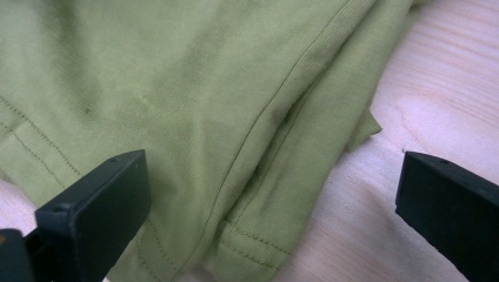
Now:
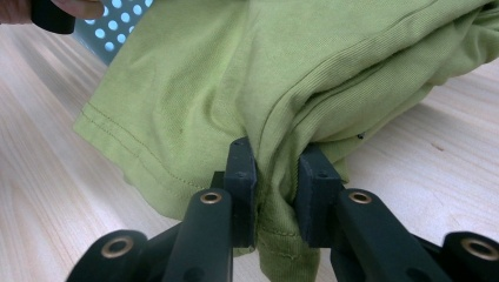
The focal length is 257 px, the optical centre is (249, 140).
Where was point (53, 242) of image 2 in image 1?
out of view
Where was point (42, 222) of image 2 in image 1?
out of view
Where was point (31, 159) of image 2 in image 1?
out of view
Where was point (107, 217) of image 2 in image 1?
out of view
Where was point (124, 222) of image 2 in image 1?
out of view
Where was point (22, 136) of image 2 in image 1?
out of view
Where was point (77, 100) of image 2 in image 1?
out of view
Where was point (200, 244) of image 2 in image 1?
on the gripper
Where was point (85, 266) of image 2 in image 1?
on the gripper
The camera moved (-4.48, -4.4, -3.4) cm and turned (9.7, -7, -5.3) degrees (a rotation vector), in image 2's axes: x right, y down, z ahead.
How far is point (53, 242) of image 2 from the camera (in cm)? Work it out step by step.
Match in image 1: out of view, so can't triangulate
Estimated depth ≈ 18.1 cm
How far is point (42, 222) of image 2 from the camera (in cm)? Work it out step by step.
Match in image 1: out of view, so can't triangulate
Estimated depth ≈ 19.2 cm
